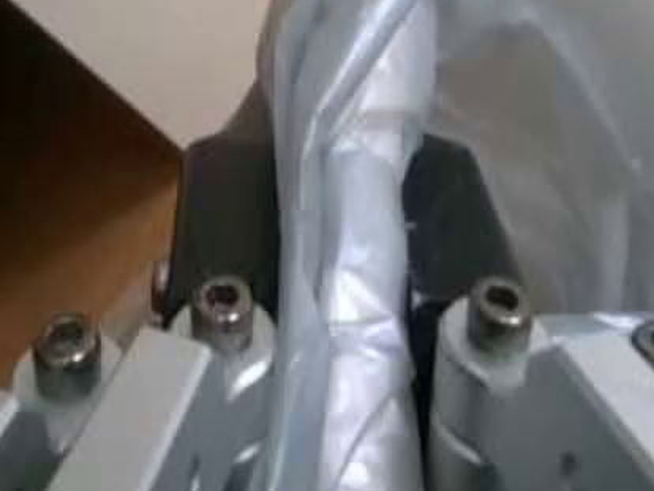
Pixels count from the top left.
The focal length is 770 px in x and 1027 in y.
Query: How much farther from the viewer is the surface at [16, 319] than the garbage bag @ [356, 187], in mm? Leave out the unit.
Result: 282
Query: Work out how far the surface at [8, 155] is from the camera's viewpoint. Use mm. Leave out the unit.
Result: 522
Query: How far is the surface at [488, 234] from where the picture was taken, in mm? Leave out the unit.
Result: 116
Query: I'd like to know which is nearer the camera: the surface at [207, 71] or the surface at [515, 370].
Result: surface at [515, 370]
